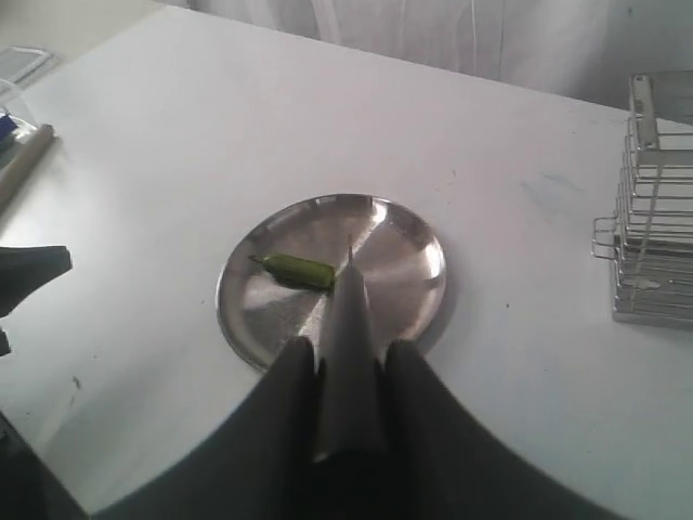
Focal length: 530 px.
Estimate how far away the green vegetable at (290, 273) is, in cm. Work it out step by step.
True size: about 3.2 cm
Endpoints: (288, 285), (294, 257)
Apparent size = sqrt((294 - 288)^2 + (285 - 257)^2) = 29 px
Distance from the camera = focal length * true size / apparent size = 530 * 3.2 / 29 = 58.5 cm
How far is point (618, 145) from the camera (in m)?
0.645
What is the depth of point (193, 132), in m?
0.857
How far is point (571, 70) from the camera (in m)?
0.763
